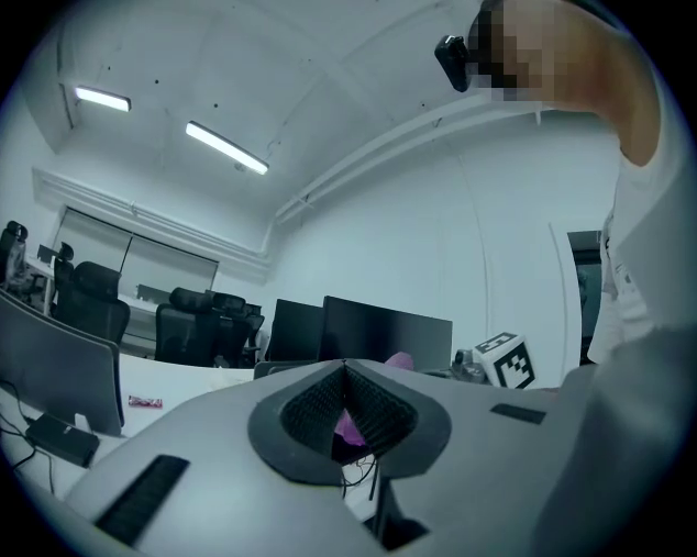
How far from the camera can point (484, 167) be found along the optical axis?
1.05m

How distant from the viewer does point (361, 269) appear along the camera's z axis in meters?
1.75

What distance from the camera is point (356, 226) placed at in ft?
6.48

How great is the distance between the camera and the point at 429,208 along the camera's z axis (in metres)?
1.37

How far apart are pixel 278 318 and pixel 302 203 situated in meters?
2.40

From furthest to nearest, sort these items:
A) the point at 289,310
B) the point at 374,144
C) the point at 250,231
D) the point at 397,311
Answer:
the point at 250,231, the point at 374,144, the point at 289,310, the point at 397,311

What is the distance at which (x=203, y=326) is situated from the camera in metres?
1.07

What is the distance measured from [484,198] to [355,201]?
152.4 centimetres

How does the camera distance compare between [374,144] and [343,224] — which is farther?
[343,224]

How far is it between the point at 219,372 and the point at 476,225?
6.054 ft

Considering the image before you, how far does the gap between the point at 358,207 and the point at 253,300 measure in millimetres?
2708

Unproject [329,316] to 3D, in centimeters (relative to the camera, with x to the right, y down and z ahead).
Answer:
(-3.3, 6.7, 28.1)

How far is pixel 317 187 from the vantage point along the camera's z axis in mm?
2287

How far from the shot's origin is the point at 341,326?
292 millimetres

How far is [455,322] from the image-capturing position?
1.01 m

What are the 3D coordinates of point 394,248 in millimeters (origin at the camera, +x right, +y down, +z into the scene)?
(430, -281, 1528)

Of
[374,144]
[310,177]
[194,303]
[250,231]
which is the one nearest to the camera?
[194,303]

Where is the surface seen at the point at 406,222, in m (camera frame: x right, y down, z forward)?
(0.552, -0.538, 1.504)

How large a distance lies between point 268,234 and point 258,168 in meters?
1.29

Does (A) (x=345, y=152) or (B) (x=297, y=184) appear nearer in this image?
(A) (x=345, y=152)

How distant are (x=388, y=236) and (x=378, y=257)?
0.765ft

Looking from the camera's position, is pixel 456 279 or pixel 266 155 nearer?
pixel 456 279

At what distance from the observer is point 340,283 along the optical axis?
1894 mm
